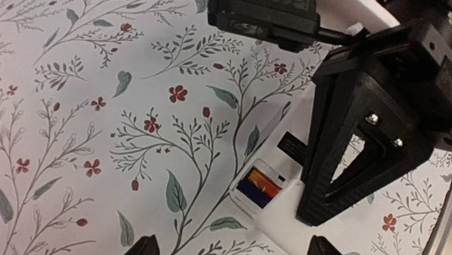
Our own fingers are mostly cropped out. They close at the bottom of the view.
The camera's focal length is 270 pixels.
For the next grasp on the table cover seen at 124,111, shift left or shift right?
Left.
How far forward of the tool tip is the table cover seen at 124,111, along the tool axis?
Approx. 130 mm.
